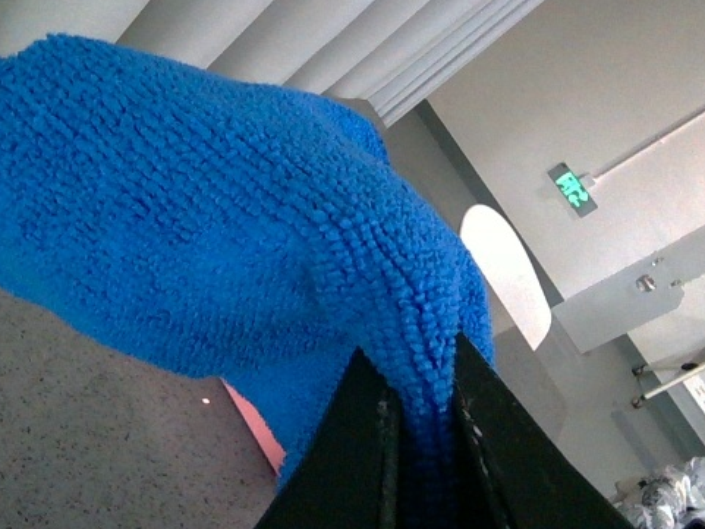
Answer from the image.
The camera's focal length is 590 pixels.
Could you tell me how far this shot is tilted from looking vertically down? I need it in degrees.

61°

